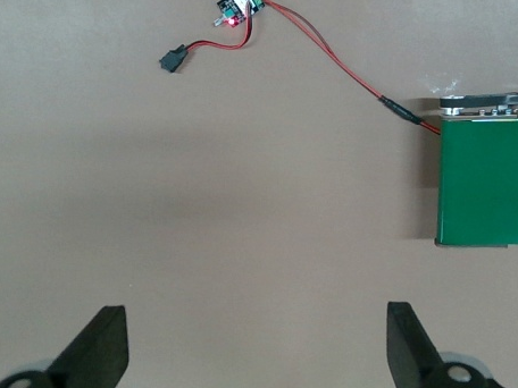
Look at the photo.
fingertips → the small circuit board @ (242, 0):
43.9 cm
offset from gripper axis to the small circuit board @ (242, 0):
left by 4.5 cm, up by 20.7 cm
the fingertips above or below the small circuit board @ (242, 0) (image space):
below
